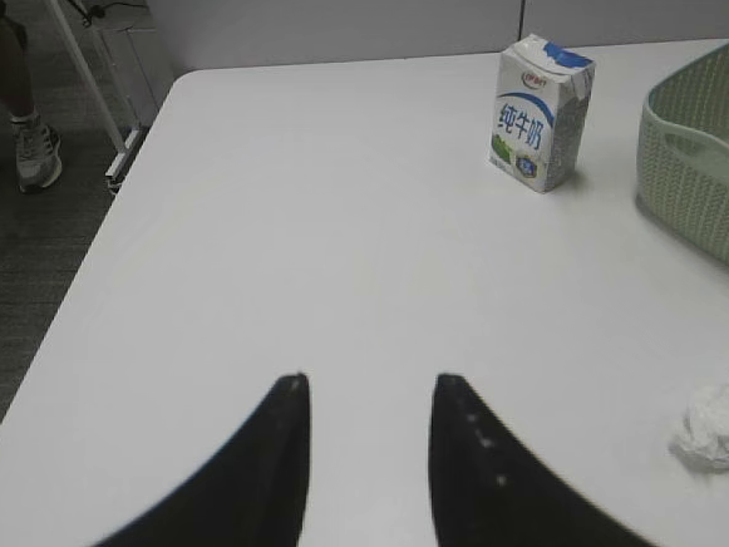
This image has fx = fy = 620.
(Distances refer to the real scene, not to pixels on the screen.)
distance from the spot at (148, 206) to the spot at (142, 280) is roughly 9.2cm
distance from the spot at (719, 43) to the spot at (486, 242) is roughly 40.8cm
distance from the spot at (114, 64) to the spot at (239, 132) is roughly 114.8cm
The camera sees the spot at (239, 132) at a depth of 61.7cm.
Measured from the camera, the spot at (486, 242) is 48.2cm away.
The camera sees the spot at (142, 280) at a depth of 48.5cm.
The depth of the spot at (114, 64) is 156.6cm.
